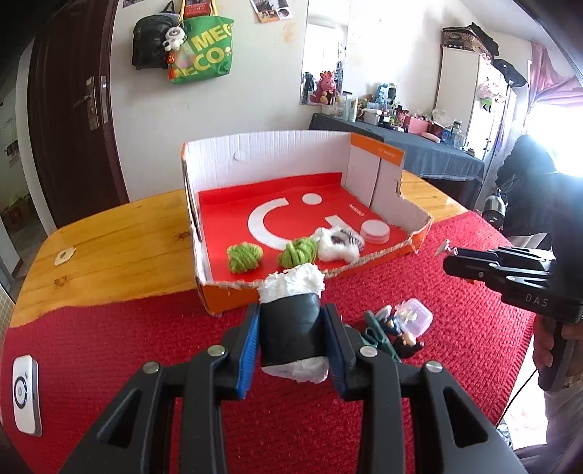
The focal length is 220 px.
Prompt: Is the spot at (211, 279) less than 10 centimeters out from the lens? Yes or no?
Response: No

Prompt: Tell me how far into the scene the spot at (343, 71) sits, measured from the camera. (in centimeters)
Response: 115.0 centimeters

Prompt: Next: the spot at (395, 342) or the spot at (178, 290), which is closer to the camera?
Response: The spot at (395, 342)

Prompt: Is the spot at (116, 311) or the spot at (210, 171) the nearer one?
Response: The spot at (116, 311)

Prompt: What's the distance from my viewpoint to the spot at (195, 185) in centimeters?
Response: 29.9 centimeters

